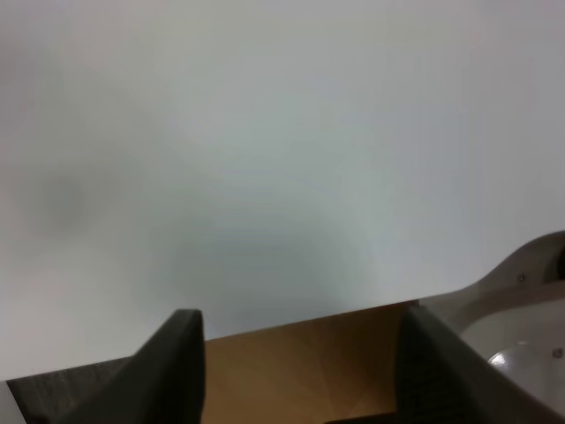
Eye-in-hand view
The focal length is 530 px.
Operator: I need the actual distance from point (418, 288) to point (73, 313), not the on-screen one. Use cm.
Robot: 17.4
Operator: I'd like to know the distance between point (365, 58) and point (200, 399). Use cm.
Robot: 17.4
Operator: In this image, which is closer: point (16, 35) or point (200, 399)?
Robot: point (200, 399)
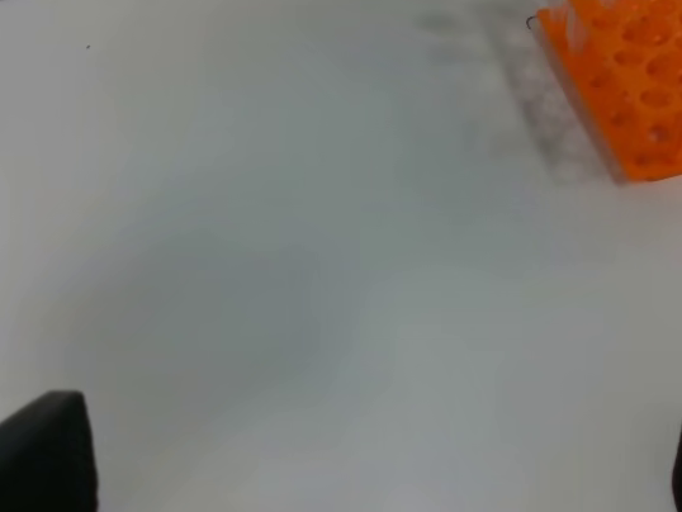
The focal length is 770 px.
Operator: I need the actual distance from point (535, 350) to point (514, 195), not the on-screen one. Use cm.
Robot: 10.3
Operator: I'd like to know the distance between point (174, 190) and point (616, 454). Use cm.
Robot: 28.6
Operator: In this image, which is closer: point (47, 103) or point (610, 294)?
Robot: point (610, 294)
